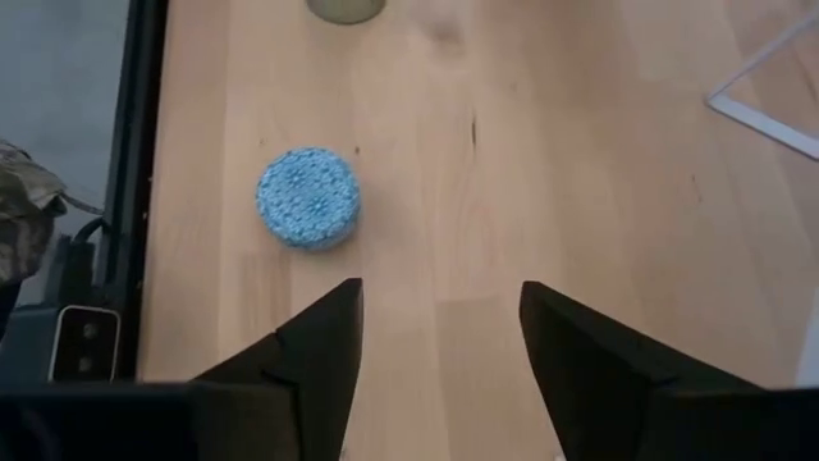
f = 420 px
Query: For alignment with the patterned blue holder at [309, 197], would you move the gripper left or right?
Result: In this image, the patterned blue holder sits on the gripper's left.
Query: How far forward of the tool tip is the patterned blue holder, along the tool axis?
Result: In the pointing direction, the distance still to close between the jaws and the patterned blue holder is 144 millimeters.
